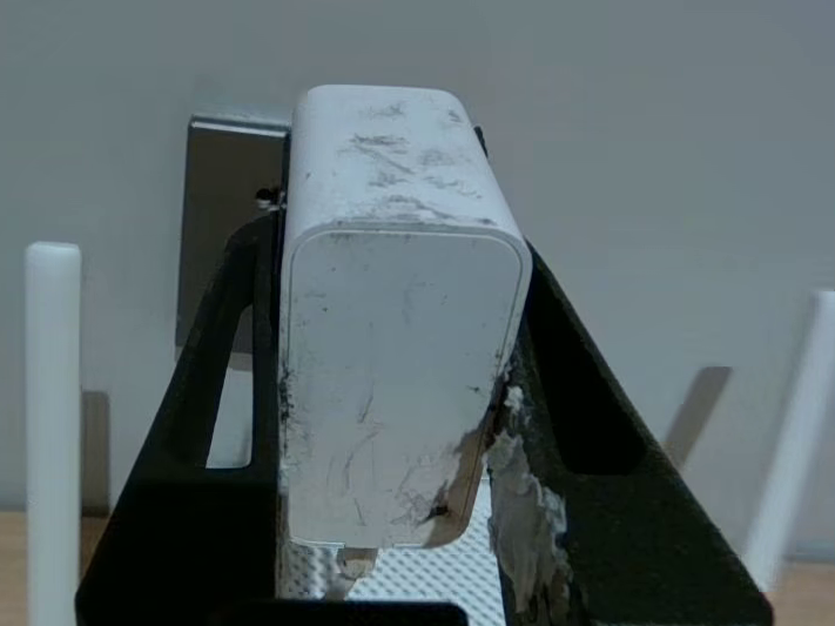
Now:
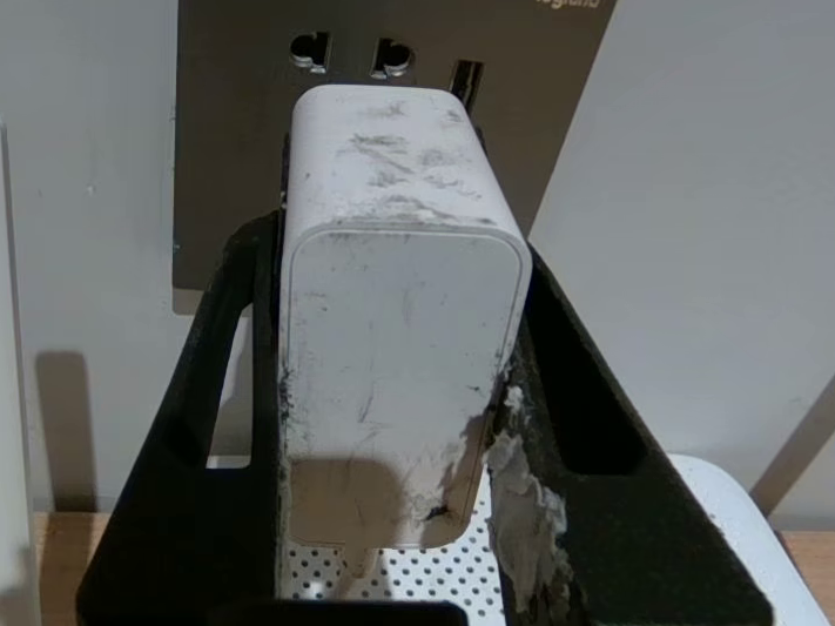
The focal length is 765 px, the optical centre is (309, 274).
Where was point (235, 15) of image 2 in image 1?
[220, 177]
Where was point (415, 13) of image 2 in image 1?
hidden
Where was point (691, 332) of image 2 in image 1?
hidden
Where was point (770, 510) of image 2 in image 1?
hidden
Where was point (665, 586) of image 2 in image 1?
on the gripper
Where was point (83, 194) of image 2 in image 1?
[117, 282]
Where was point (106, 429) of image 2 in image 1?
[122, 452]
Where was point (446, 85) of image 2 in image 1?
hidden
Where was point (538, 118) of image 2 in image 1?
hidden
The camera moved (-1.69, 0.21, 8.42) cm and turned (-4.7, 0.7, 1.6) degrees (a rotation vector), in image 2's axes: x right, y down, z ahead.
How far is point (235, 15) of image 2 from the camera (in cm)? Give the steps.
Same point in image 1: (220, 177)
Lens distortion: small
With the camera's turn undone = (220, 177) rotated by (4.7, -0.7, -1.6) degrees = (206, 115)
Disparity in y = 115 - 15 = 100 px
Pixels from centre = 115 - 274 = -159 px
Depth = (focal length * move down - pixels from centre * move ahead) / disparity = (765 * 0.21 - (-159) * 8.42) / 100 = (160.65 - (-1338.78)) / 100 = 1499.43 / 100 = 15.0 cm
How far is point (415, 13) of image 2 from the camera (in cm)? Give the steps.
Same point in image 1: hidden, so can't triangulate
Depth by eye ≈ 14.9 cm
